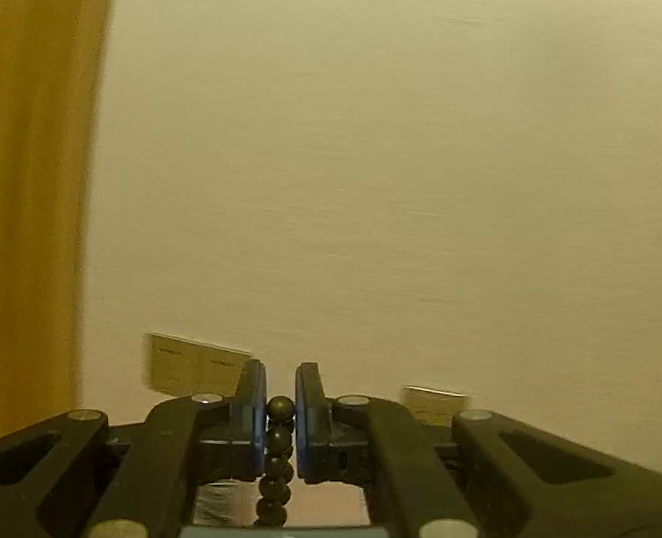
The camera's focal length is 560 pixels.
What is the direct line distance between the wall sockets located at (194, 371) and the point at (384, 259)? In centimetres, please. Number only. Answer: 32.4
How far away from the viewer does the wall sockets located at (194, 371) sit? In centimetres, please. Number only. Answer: 79.8
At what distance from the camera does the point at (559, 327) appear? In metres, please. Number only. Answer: 0.662
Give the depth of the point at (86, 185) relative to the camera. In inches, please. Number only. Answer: 32.0
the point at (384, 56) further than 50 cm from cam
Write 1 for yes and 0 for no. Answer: 1
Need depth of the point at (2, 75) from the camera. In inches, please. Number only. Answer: 23.6
